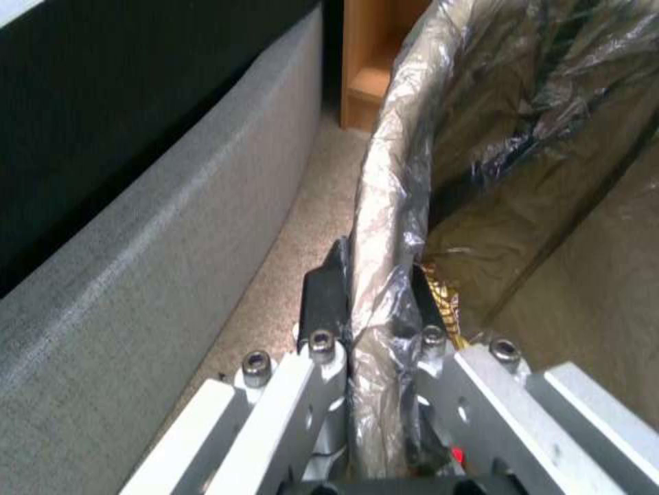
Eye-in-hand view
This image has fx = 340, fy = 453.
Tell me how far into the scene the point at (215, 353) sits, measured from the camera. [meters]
0.464 m.
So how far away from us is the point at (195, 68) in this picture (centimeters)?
35.5 cm.
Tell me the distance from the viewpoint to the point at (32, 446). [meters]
Depth: 0.263 m.
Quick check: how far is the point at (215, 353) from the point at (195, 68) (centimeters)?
Roughly 27.5 cm.
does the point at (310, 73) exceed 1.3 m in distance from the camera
No
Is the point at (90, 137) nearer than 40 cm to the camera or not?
Yes
